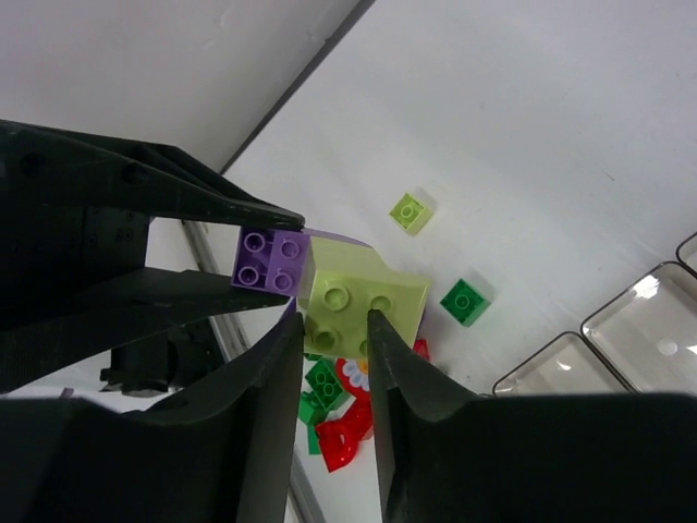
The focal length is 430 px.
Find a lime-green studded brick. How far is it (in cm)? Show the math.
Position in the image: (410, 213)
Opposite edges: (397, 203), (423, 225)
Apparent span = sqrt((423 - 397)**2 + (225 - 203)**2) = 34 px
Physical span ~ 3.6 cm
Depth = focal length * physical span / apparent span = 430 * 3.6 / 34 = 45.5 cm
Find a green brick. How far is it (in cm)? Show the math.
Position in the image: (463, 302)
Opposite edges: (450, 291), (478, 315)
Apparent span = sqrt((478 - 450)**2 + (315 - 291)**2) = 37 px
Physical span ~ 3.4 cm
Depth = focal length * physical span / apparent span = 430 * 3.4 / 37 = 39.5 cm
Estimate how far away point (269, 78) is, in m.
0.691
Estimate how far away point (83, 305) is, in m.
0.160
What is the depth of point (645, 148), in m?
0.359
